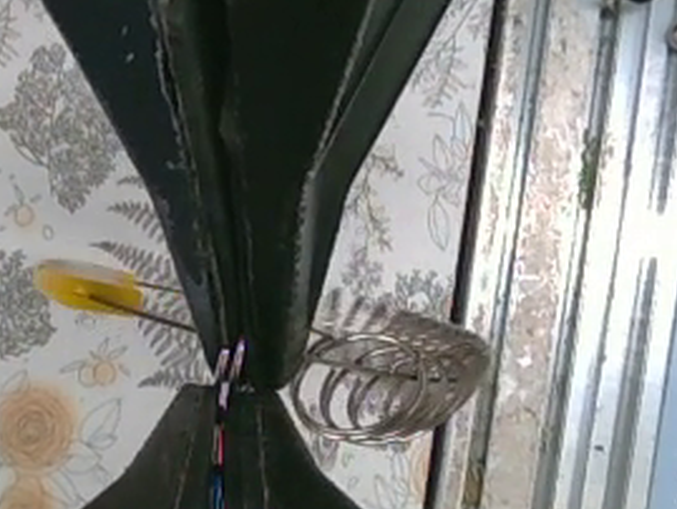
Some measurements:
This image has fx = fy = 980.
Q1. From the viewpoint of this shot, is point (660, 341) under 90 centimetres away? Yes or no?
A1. yes

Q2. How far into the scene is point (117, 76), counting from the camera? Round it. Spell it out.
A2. eleven centimetres

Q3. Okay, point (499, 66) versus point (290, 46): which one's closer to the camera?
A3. point (290, 46)

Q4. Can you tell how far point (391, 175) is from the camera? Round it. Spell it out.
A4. forty-four centimetres

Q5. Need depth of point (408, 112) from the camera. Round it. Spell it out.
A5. forty-four centimetres

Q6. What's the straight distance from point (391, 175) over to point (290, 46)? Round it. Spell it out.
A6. thirty-four centimetres

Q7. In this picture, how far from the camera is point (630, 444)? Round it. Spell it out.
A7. forty-four centimetres

